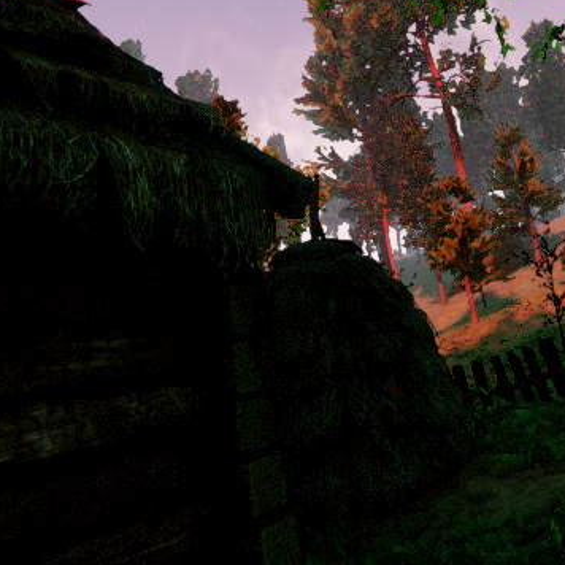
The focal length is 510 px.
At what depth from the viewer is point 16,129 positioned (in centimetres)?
261

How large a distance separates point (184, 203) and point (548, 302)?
121ft

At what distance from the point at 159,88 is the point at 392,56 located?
7112 cm

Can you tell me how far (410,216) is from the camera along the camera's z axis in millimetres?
62197

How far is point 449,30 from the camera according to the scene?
66.0 metres

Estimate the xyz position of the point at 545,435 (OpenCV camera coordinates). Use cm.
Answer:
(343, 199, 629)

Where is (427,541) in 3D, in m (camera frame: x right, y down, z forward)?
(1.23, 2.16, 4.21)

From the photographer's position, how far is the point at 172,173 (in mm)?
3109

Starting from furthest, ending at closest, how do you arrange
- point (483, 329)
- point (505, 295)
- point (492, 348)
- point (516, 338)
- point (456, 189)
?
point (505, 295), point (456, 189), point (483, 329), point (492, 348), point (516, 338)

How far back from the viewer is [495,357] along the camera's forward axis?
9836 mm

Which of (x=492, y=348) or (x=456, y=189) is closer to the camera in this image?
(x=492, y=348)

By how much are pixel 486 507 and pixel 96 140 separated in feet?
13.5

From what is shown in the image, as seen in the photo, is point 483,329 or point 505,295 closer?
point 483,329

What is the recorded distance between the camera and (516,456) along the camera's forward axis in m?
5.35

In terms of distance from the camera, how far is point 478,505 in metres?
4.36

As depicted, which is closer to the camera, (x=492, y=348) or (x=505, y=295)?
(x=492, y=348)

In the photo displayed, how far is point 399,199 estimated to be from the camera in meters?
64.8

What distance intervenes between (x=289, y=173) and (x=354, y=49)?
7049 centimetres

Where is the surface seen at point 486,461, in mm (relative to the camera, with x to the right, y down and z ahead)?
(2212, 1913, 5297)

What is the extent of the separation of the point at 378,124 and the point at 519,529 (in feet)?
227

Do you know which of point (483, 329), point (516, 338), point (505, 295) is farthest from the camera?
point (505, 295)

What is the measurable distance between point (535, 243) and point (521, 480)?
5614cm

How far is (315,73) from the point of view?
74410 millimetres
